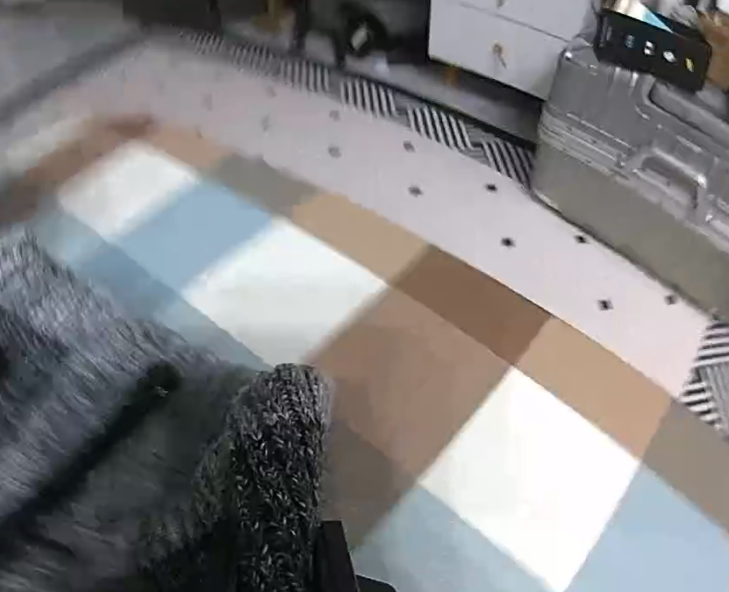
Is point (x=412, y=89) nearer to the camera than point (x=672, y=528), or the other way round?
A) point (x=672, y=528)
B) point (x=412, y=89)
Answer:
A)
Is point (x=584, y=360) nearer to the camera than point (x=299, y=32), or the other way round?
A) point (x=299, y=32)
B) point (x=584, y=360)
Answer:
B)
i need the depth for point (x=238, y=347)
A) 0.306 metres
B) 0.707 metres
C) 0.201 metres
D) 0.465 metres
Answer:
C)
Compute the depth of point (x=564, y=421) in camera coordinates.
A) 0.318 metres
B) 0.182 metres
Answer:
B)
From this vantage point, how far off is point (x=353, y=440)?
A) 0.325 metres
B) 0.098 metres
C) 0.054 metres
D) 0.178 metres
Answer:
D)
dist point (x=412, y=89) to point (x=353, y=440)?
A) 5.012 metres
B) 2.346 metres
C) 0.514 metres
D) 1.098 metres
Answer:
D)
